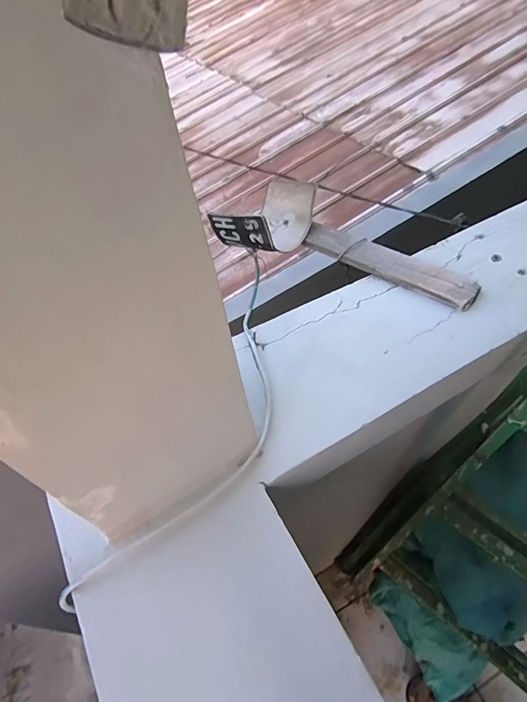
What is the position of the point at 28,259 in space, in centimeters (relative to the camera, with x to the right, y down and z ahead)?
(-12.5, -4.8, 21.1)

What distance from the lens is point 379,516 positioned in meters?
1.047

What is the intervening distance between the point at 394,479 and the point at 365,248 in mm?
514

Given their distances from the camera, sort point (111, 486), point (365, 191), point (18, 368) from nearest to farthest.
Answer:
point (18, 368) < point (111, 486) < point (365, 191)

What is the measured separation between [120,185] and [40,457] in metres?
0.220

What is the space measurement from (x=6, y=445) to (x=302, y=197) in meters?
0.614

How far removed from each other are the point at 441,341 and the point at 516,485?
60.8cm

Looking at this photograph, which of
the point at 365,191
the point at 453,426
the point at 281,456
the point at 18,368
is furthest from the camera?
the point at 365,191

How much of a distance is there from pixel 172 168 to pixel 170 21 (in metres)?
0.063

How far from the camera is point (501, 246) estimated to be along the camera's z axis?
2.223 ft

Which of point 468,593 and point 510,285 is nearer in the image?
point 510,285

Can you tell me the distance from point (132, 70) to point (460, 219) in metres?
1.340

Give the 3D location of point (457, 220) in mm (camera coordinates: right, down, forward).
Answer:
(633, -425, 1294)

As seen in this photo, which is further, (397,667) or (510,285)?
(397,667)

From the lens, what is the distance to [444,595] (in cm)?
85.1

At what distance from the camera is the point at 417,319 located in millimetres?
593

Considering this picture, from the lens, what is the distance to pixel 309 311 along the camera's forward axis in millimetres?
623

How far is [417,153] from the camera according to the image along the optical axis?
2441 millimetres

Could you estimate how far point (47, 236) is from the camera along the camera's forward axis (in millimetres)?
211

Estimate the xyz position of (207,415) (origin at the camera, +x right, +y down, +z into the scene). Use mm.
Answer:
(-57, 64, 399)

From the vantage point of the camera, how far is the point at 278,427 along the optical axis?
0.496m

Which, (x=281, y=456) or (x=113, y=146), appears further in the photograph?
(x=281, y=456)

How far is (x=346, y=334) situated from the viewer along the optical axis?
22.95 inches
